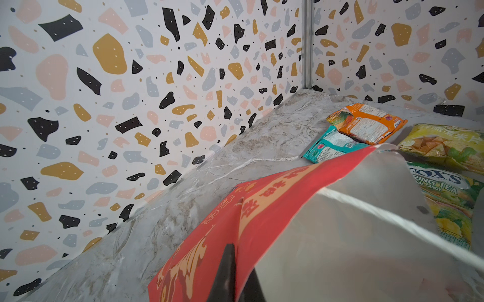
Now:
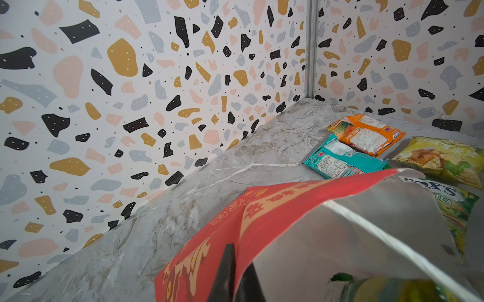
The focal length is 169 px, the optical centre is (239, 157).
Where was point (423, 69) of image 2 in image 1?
[424, 53]
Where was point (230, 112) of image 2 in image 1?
[226, 107]
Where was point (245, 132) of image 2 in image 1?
[242, 127]
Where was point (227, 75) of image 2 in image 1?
[221, 69]
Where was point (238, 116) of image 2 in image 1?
[234, 111]
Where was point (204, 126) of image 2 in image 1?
[200, 123]
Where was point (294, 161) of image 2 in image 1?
[293, 155]
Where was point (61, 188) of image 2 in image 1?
[55, 194]
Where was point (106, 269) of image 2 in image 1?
[106, 273]
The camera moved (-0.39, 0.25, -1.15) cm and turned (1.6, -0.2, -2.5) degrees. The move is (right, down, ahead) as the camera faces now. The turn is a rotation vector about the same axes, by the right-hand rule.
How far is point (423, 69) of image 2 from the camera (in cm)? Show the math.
Same point in image 1: (424, 53)
Lens distortion: small, but non-square pixels can throw off triangulation
Estimated depth ≈ 46.3 cm
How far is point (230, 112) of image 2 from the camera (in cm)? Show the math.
Same point in image 1: (226, 107)
Lens distortion: small
Corrected for the turn = (226, 107) rotated by (-1.6, 0.2, 2.5) degrees = (229, 112)
Disparity in x = 229 − 230 = -1 px, too small to triangulate
Estimated depth ≈ 56.3 cm
